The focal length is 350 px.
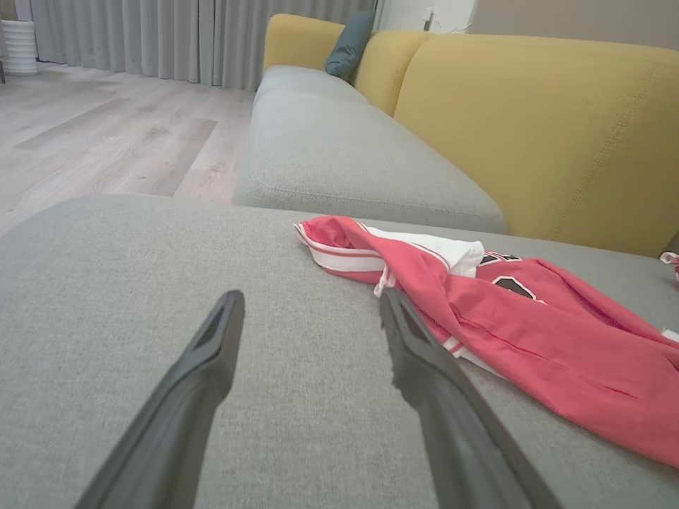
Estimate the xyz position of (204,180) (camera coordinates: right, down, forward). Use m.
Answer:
(-0.562, -0.310, 1.413)

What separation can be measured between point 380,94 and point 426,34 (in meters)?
0.33

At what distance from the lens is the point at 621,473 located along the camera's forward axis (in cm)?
22.5

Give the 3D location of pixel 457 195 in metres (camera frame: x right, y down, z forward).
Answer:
(0.243, -0.122, 0.740)

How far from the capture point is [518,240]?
523 millimetres

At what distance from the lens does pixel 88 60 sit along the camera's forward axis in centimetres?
305.9

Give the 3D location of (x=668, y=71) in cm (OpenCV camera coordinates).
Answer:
(53.9, -30.0, 58.8)

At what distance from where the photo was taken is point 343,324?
0.28m

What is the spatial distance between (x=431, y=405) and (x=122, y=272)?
298mm

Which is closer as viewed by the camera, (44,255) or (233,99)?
(44,255)

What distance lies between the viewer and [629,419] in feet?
0.77

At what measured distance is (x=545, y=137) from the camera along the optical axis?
0.74 metres

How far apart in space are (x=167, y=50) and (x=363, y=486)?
3.96m

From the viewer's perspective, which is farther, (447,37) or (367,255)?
(447,37)

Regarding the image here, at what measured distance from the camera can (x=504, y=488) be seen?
0.174 ft

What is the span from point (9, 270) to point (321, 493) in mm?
314

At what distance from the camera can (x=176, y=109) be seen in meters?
2.31

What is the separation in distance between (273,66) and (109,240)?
2.60 metres

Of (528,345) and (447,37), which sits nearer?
(528,345)

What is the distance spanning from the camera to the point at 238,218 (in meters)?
0.42

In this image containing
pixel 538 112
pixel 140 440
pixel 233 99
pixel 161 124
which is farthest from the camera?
pixel 233 99

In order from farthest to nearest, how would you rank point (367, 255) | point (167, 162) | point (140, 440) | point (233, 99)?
1. point (233, 99)
2. point (167, 162)
3. point (367, 255)
4. point (140, 440)

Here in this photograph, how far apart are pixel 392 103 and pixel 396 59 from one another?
0.20m
